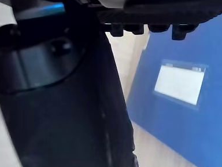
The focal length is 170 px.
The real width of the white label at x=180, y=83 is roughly 4.2 centimetres.
